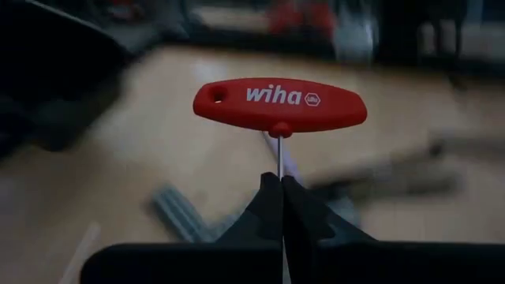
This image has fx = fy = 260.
How far back from the lens is the red handle at [236, 100]? Tell me briefly.
The depth of the red handle at [236, 100] is 0.114 m.
What width must the gripper clear to close on the red handle at [236, 100]? Tell me briefly.
The span of the red handle at [236, 100] from edge to edge is 0.026 m.
what is distance of the red T-handle key at [281, 106] to the camera
Tell me briefly.
The red T-handle key at [281, 106] appears at a camera distance of 0.113 m.
